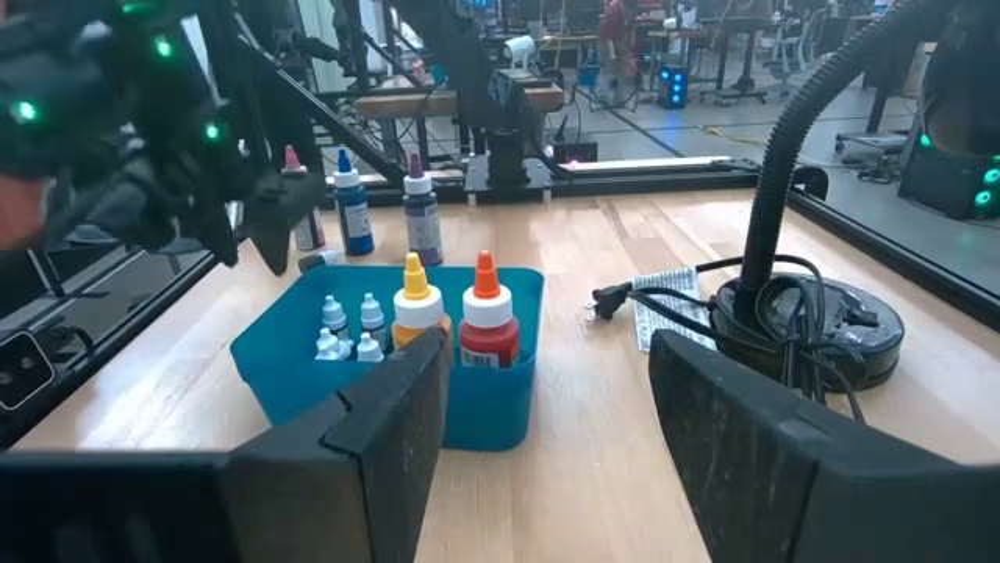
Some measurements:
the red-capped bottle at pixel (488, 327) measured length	6.2 centimeters
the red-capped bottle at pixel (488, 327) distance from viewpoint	27.1 centimeters
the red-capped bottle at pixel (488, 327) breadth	2.6 centimeters
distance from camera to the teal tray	28.5 centimeters
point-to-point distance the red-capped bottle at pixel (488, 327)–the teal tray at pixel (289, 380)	11.7 centimeters
